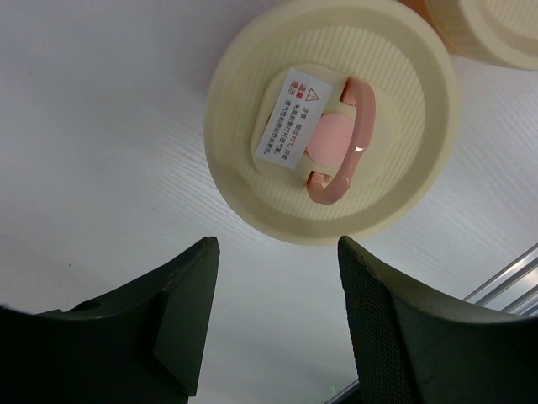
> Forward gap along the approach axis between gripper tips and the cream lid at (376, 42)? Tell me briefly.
2.1 in or so.
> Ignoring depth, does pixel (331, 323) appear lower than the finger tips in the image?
Yes.
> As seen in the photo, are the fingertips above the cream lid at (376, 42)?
No.
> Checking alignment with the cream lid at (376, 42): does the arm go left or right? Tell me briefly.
It's right for the cream lid at (376, 42).
